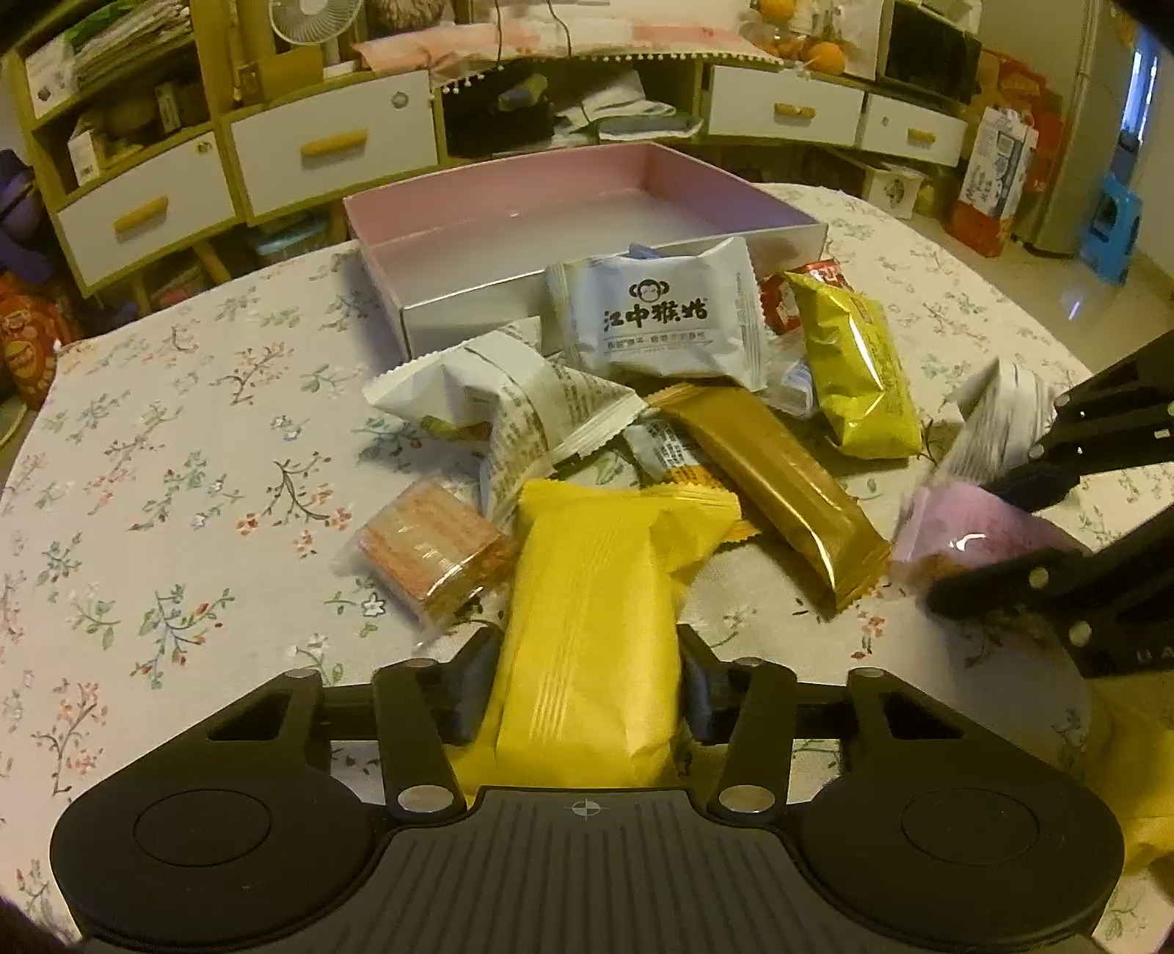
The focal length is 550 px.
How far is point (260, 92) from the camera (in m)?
0.595
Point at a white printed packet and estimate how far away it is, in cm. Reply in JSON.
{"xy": [679, 316], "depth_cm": 20.0}
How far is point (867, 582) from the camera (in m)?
0.167
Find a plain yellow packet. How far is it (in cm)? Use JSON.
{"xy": [580, 710], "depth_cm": 11.0}
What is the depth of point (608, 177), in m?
0.390
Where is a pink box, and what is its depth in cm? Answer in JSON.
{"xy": [458, 246], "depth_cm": 33.4}
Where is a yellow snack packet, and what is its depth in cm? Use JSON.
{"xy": [862, 385], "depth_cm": 18.9}
